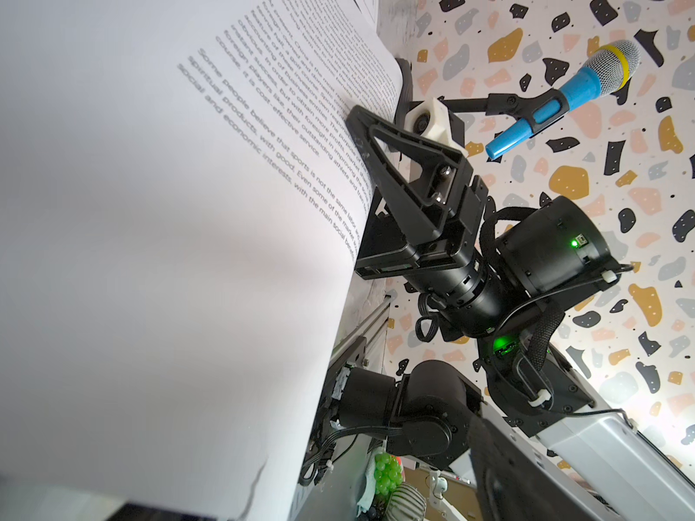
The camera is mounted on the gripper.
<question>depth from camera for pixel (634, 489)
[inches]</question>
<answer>8.9 inches</answer>
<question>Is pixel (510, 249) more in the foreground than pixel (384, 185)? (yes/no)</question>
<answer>no</answer>
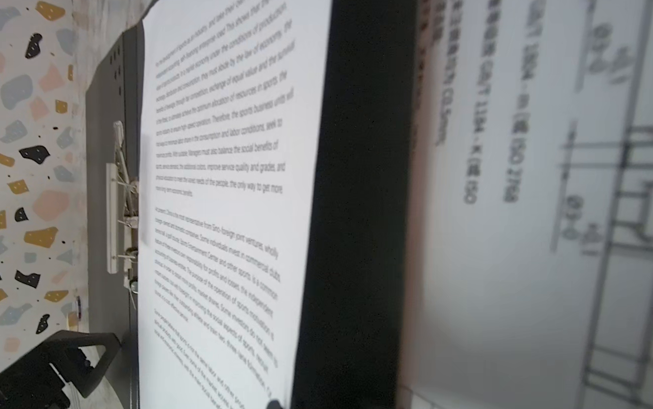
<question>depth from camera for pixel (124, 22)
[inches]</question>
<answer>10.6 inches</answer>
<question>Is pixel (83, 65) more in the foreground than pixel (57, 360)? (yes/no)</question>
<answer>no</answer>
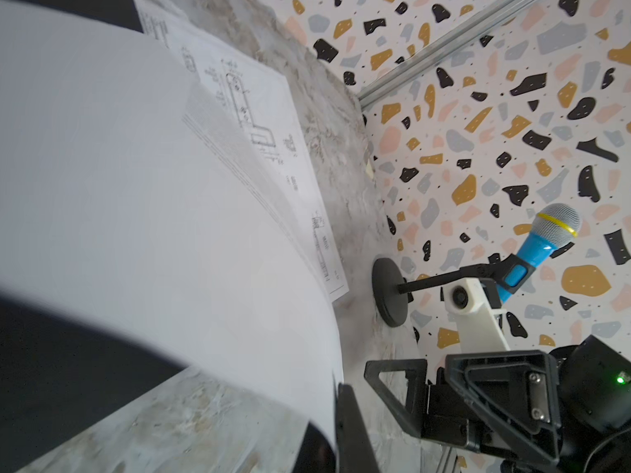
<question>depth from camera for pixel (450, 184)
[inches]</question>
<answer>22.4 inches</answer>
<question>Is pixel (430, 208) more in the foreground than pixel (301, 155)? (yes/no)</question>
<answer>no</answer>
